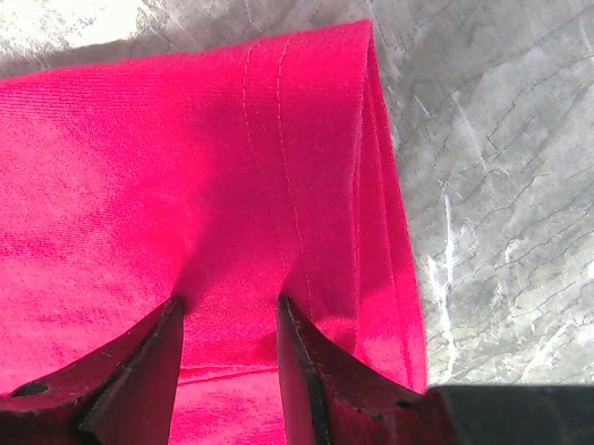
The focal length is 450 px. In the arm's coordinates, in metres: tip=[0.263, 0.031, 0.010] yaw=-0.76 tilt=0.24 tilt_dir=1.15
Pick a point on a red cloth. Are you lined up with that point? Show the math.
Red cloth: at (47, 203)
Spot straight below the gripper: (228, 306)
Offset right in the image ~ -0.052 m
Offset up in the image ~ 0.039 m
Image right, in the arm's axes = (cos(yaw), sin(yaw)) = (cos(-0.76), sin(-0.76)) = (0.725, -0.689)
Image up, in the arm's axes = (-sin(yaw), cos(yaw)) = (0.689, 0.725)
Move = offset right * image right + offset up * image up = -0.052 * (0.725, -0.689) + 0.039 * (0.689, 0.725) = (-0.011, 0.064) m
Target = tip + move = (0.263, 0.031) + (-0.011, 0.064) = (0.252, 0.095) m
Distance to move = sqrt((-0.011)**2 + 0.064**2) = 0.065 m
Lined up (within 0.02 m)? 0.065 >= 0.02, so no
